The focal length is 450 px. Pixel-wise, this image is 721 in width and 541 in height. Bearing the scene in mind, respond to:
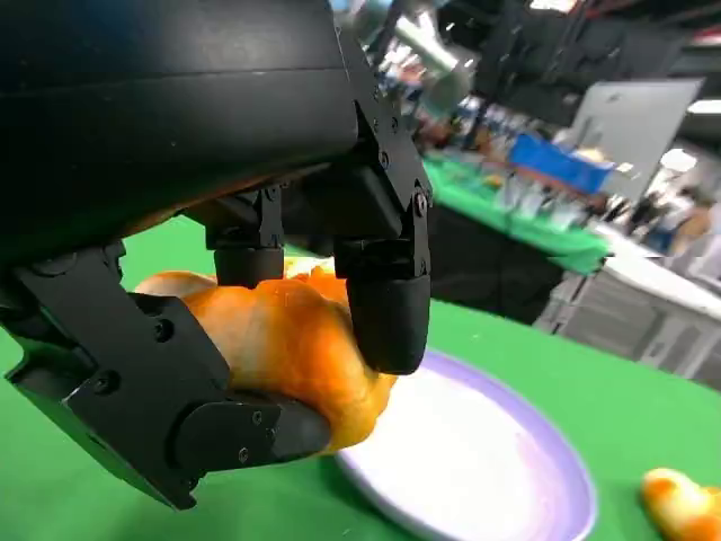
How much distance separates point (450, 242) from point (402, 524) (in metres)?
0.837

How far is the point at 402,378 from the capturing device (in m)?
0.373

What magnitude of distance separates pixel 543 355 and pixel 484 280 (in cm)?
51.6

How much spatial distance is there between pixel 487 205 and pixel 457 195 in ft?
0.234

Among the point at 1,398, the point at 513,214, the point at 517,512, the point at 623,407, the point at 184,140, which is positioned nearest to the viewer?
the point at 184,140

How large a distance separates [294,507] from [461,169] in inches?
54.71

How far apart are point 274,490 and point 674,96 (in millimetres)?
1464

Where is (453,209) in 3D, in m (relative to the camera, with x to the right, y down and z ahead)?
(0.194, -0.142, 0.995)

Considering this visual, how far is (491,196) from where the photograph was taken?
1.151 metres

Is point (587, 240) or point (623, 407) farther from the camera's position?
point (587, 240)

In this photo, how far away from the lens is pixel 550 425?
0.341 m

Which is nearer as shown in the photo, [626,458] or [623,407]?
[626,458]

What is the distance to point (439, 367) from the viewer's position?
0.390 meters

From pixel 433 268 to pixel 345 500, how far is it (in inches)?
32.61

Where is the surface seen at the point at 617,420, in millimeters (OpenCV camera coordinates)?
(258, 153, 451)

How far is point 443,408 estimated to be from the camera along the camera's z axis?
0.354 meters

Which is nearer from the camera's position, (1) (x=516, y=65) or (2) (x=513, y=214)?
(2) (x=513, y=214)

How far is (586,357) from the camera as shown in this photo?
597 mm

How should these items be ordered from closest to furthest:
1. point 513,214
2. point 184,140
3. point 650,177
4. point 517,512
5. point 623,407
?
point 184,140, point 517,512, point 623,407, point 513,214, point 650,177

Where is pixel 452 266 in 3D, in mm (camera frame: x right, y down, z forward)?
(200, -13, 1039)

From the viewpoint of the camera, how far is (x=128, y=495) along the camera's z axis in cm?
19.9

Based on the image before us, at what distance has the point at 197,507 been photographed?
20.5 cm

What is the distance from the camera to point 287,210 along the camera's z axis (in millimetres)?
978
